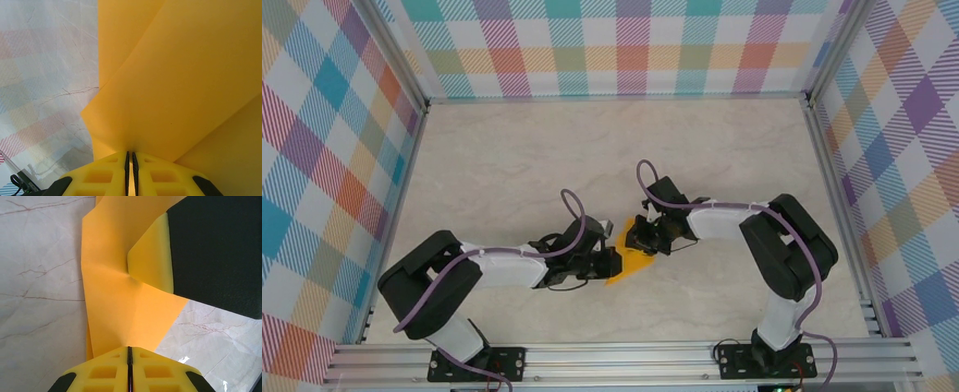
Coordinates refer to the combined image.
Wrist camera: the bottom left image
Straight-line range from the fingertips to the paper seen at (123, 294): 3.7 cm.
